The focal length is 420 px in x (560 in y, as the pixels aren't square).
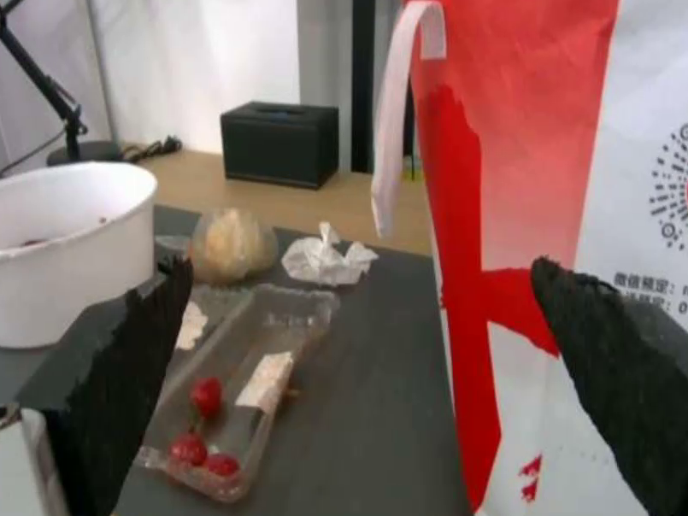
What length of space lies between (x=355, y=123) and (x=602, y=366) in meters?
0.913

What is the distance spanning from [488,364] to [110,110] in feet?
3.723

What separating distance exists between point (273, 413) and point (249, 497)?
0.057 m

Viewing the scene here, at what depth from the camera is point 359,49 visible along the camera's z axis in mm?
919

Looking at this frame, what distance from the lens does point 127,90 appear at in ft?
3.370

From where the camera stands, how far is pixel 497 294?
212 mm

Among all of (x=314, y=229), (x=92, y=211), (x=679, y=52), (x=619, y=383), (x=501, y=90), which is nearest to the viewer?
(x=619, y=383)

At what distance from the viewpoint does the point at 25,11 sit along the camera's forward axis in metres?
0.993

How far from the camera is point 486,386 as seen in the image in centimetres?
23.0

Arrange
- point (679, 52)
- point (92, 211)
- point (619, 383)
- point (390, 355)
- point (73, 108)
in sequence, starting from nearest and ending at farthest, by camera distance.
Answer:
1. point (619, 383)
2. point (679, 52)
3. point (390, 355)
4. point (92, 211)
5. point (73, 108)

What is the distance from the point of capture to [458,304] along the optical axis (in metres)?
0.244

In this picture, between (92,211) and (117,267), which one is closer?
(117,267)

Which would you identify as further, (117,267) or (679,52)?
(117,267)

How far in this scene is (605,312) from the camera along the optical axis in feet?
0.307

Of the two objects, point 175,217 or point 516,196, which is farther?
point 175,217

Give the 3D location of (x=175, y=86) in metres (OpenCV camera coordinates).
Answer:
(-0.396, -0.301, 0.971)

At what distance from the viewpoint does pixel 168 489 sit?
0.290m

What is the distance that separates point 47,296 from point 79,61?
0.809 meters

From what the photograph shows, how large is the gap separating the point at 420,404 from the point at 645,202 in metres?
0.228

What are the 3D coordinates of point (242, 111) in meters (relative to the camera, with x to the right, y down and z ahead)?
(-0.200, -0.215, 0.815)

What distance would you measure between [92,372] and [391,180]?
8.12 inches

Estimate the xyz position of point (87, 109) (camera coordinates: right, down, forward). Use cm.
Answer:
(-65.2, -28.3, 104.1)

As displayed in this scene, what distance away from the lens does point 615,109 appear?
0.164 metres
